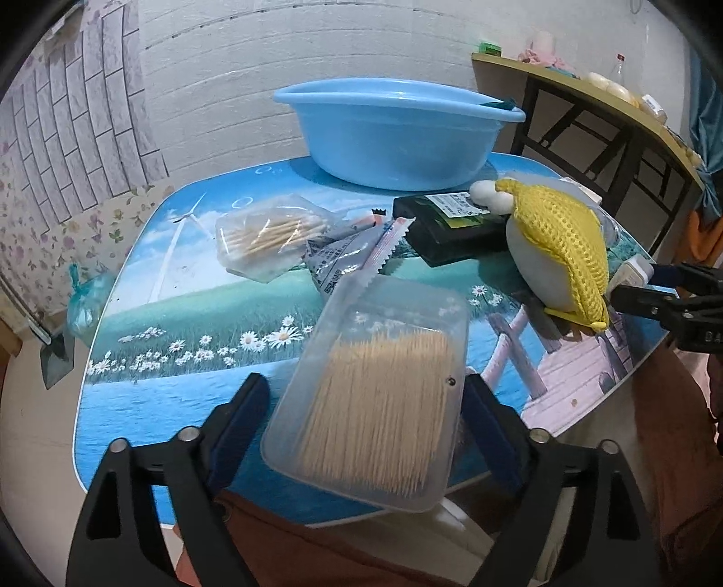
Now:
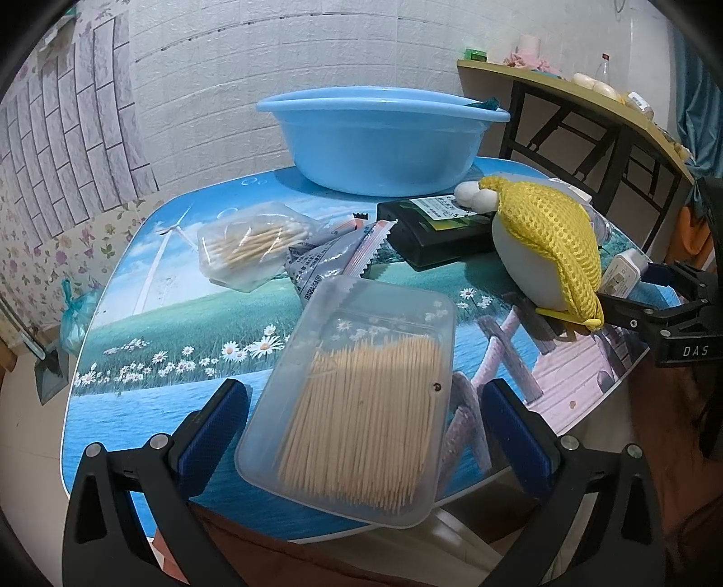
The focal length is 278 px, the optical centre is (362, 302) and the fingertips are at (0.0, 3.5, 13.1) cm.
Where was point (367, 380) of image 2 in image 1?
[383, 371]
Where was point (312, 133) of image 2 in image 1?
[329, 126]
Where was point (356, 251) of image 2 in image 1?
[375, 247]
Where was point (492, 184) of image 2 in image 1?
[508, 188]
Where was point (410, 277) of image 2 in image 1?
[425, 272]
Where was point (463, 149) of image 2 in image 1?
[479, 147]
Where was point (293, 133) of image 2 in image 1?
[308, 125]
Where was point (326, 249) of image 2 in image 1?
[347, 244]
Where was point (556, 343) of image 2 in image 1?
[562, 343]
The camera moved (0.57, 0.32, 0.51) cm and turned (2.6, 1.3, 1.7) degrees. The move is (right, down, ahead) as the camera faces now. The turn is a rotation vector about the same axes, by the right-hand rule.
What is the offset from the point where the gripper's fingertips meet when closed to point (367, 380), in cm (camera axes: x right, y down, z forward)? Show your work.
Same point in image 1: (383, 371)
Lens distortion: small
Without the rotation = (383, 371) rotated by (-2.6, -1.3, -1.7) degrees = (379, 384)
Parallax in x = 379 - 367 = 12 px
Pixels from centre = 379 - 362 = 17 px
Depth = (focal length × move right - pixels from centre × move ahead) / parallax = (278 × 0.57 - 17 × 0.51) / 12 = (158.46 - 8.67) / 12 = 149.79 / 12 = 12.5 cm
Right of the camera = (x - centre x) × depth / focal length = (367 - 362) × 12.5 / 278 = 0.2 cm
Down from the camera = (y - centre y) × depth / focal length = (380 - 302) × 12.5 / 278 = 3.5 cm
Offset = (right, down, depth) - fingertips = (0.2, 3.5, 12.5) - (0.0, 3.5, 13.1) = (0.2, 0.0, -0.6) cm
If I closed now, would that point be between the fingertips? yes
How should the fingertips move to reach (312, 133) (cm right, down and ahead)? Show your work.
Same point in image 1: (329, 126)
Lens distortion: too large to triangulate
Depth by eye ≈ 18.8 cm
Right of the camera ≈ -4.0 cm
Down from the camera ≈ -13.4 cm
Offset = (right, down, depth) - fingertips = (-4.0, -13.4, 18.8) - (0.0, 3.5, 13.1) = (-4.0, -16.9, 5.7) cm
If I closed now, would that point be between the fingertips? no
